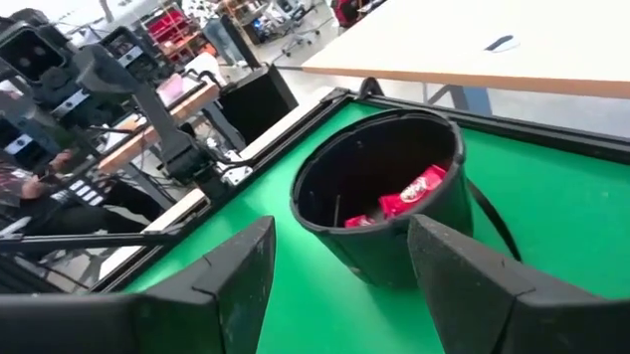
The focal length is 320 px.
I need to know: is point 35,139 nearer the camera than point 458,185 is?
no

Point 106,214 closer than point 621,266?
no

Point 77,103: more than 7 in from the lens or not?
yes

